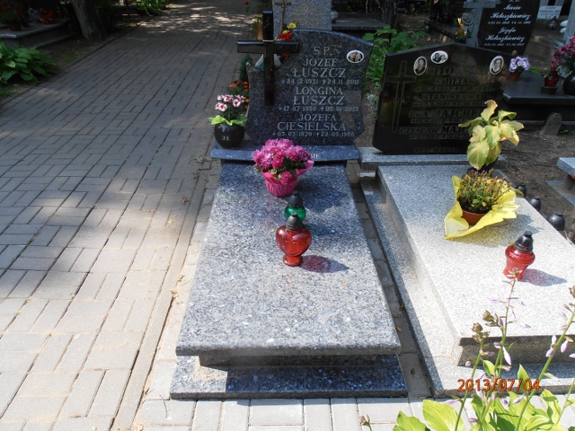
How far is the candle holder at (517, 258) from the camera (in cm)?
173.8
